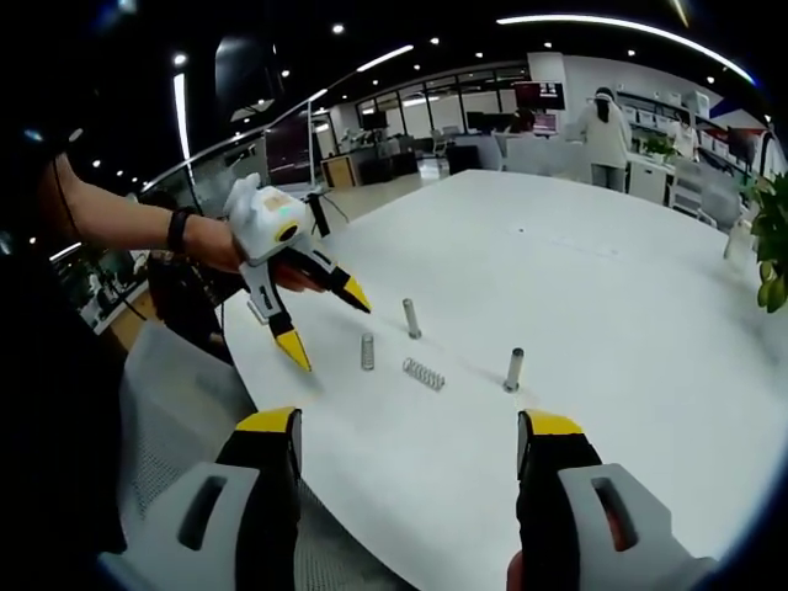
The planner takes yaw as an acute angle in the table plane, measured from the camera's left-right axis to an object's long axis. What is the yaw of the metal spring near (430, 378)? Approximately 45°.
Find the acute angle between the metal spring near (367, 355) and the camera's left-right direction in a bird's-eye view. Approximately 88°.
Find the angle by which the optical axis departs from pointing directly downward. Approximately 55°.
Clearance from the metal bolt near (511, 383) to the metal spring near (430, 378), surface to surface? Approximately 2.5 in.
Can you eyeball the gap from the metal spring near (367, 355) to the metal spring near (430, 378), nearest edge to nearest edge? Approximately 1.5 in.
